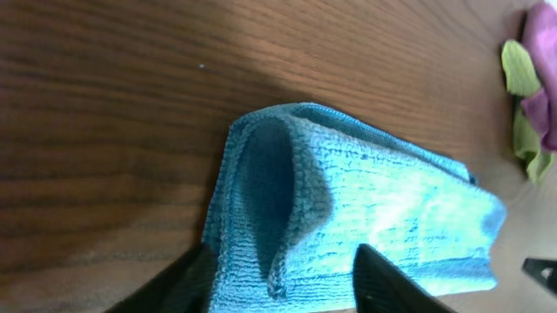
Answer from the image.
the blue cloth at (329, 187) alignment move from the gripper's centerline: 21 millimetres right, 8 millimetres up
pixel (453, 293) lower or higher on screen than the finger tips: lower
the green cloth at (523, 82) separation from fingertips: 447 millimetres
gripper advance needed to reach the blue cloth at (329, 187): 31 millimetres
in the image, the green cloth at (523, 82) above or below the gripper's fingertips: above
